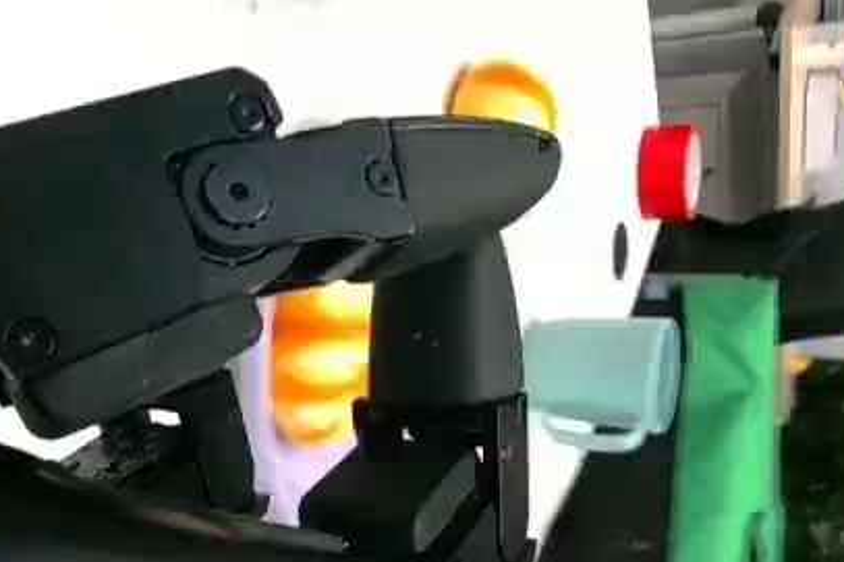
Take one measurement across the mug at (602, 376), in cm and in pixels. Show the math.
Actual size: about 8.9 cm
Edges: (602, 320), (602, 451)
Apparent size = 451 - 320 = 131 px
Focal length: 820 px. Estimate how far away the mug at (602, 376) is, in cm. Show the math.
Depth = focal length * actual size / apparent size = 820 * 8.9 / 131 = 55.7 cm
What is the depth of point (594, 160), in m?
0.667
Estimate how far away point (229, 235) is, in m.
0.075
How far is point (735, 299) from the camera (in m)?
1.162
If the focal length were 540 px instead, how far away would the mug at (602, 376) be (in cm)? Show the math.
Depth = focal length * actual size / apparent size = 540 * 8.9 / 131 = 36.7 cm
